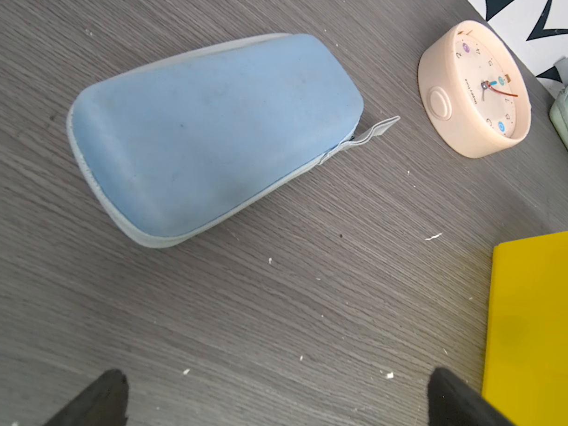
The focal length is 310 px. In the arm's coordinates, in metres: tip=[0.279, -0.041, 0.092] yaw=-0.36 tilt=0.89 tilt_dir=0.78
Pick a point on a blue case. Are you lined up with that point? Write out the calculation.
Blue case: at (211, 132)
Spot straight below the gripper: (196, 368)
Gap right in the picture ≈ -0.010 m (as if seen from straight overhead; perspective puts the point's pixel right of the landing spot)
Gap up in the picture ≈ 0.101 m
Picture right, in the arm's axes = (cos(yaw), sin(yaw)) = (cos(-0.36), sin(-0.36)) = (0.936, -0.352)
Picture up, in the arm's axes = (-sin(yaw), cos(yaw)) = (0.352, 0.936)
Move = gap right * picture right + gap up * picture up = -0.010 * (0.936, -0.352) + 0.101 * (0.352, 0.936) = (0.026, 0.098) m
Goal = tip + move = (0.279, -0.041) + (0.026, 0.098) = (0.305, 0.057) m
Distance to move = sqrt(0.026^2 + 0.098^2) = 0.101 m
Lined up (within 0.02 m)? 0.101 >= 0.02, so no
